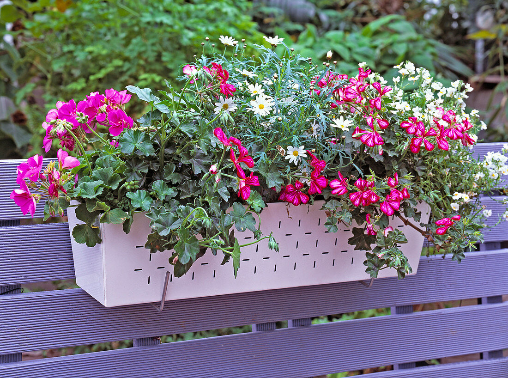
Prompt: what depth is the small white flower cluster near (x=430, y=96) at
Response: It's roughly 1102 mm from the lens.

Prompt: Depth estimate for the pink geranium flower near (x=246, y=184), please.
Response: Roughly 934 mm.

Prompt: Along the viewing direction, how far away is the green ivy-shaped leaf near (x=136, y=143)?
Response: 930 mm or so.

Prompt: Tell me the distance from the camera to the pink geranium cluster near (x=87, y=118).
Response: Looks like 936 mm.

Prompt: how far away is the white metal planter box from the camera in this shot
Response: It's about 1014 mm away.

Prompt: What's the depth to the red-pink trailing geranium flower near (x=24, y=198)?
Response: I'd estimate 884 mm.

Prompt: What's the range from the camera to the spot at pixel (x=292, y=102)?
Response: 981 mm, roughly.

